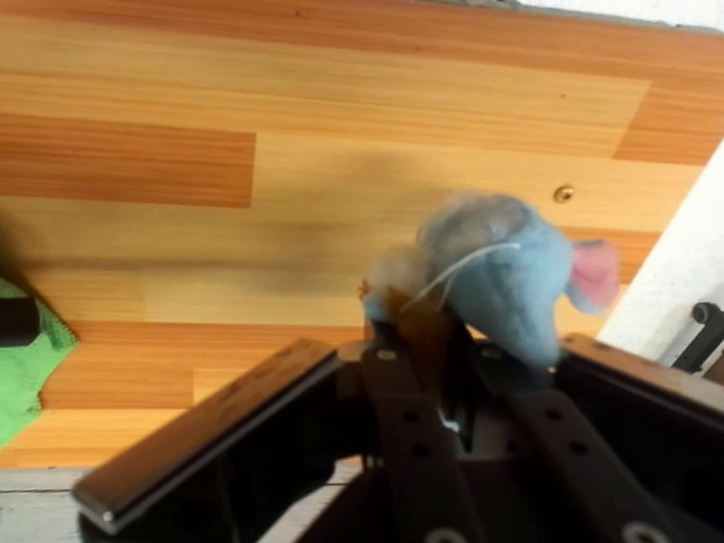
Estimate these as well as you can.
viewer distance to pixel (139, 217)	20 cm
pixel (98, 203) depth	19 cm
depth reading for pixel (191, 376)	25 cm
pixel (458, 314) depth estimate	14 cm
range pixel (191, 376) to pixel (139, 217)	9 cm
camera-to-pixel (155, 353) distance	24 cm
